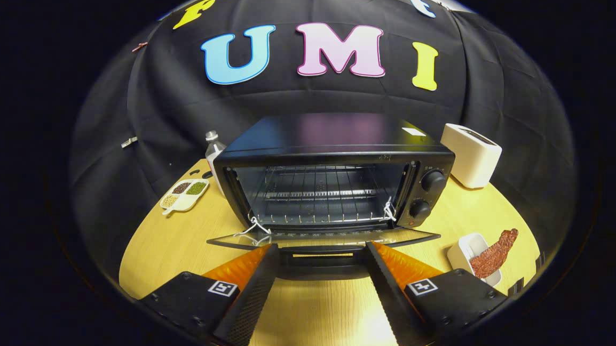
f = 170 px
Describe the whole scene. A wooden table stands in front of a black curtain decorated with large colorful letters. Various kitchen items are arranged on the table, with a large appliance in the center. The two fingers of a gripper reach in from the bottom of the view.
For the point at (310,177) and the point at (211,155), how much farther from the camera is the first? 7.4cm
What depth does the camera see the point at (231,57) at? 50.7cm
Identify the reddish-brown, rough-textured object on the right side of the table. It looks like a piece of reddish-brown meat or a realistic imitation of one, resting on a small white dish.
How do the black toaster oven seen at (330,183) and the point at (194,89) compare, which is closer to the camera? The black toaster oven seen at (330,183)
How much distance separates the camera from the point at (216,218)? 36.7cm
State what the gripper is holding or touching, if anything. The gripper does not appear to be holding anything, though its fingertips are close to the handle of the open oven door and may be touching it.
